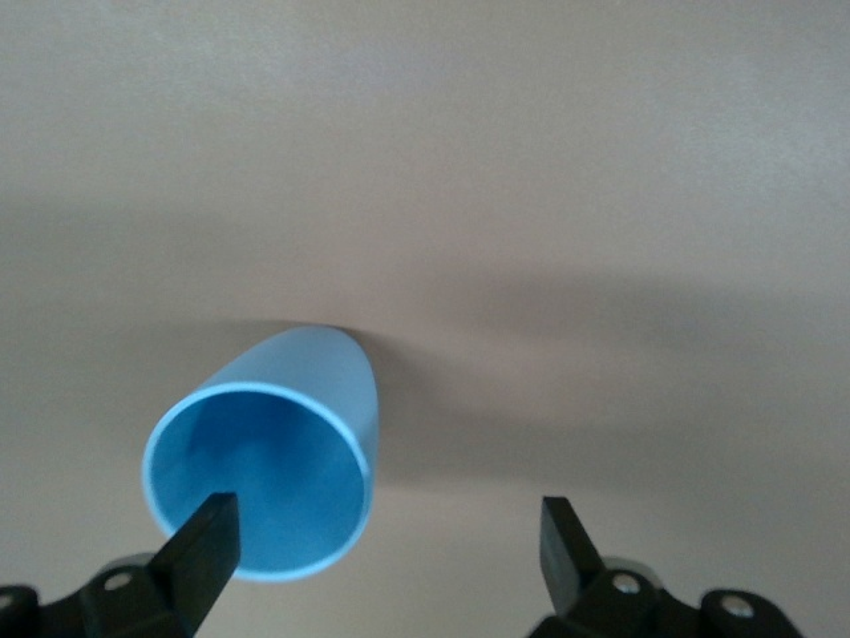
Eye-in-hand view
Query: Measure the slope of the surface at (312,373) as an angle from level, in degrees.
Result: 84°
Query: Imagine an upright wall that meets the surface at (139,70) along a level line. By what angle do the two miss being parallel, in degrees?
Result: 90°
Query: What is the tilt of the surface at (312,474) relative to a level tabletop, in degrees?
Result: 84°
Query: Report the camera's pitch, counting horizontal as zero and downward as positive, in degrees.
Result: 73°
